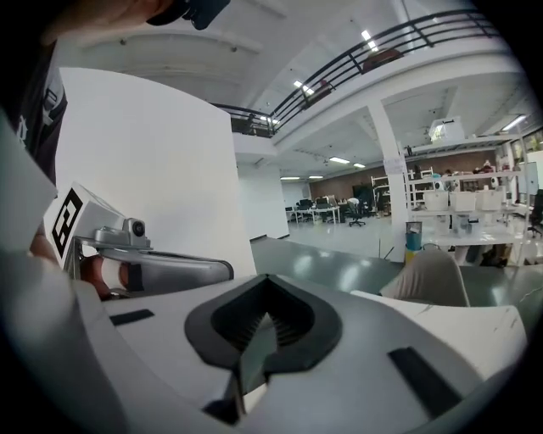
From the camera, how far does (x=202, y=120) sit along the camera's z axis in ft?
2.80

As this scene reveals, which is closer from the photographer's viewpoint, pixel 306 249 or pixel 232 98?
pixel 306 249

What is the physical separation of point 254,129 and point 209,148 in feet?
10.09

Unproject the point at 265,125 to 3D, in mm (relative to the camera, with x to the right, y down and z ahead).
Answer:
(-149, -2650, 3316)

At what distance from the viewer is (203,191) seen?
864 mm

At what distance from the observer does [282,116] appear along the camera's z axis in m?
3.06

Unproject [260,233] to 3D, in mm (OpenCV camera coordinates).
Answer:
(-359, 665, 4477)

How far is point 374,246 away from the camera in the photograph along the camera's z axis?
103.63 inches

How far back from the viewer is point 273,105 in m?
4.12

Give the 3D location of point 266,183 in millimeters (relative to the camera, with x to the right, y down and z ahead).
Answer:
(-156, -1162, 4655)

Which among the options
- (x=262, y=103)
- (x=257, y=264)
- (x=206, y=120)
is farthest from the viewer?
(x=262, y=103)

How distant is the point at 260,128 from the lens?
10.954ft

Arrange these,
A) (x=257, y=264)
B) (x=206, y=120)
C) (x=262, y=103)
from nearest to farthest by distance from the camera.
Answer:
1. (x=206, y=120)
2. (x=257, y=264)
3. (x=262, y=103)

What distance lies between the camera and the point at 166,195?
695mm

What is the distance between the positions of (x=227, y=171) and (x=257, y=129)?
10.292 feet

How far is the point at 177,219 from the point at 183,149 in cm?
51.2

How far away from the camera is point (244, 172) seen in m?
4.21

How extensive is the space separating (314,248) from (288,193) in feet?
12.72

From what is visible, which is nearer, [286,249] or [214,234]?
[214,234]

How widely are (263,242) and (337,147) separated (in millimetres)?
3869

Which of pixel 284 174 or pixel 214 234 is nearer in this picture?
pixel 214 234

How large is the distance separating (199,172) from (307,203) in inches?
222.55

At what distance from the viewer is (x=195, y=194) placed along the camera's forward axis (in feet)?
2.71
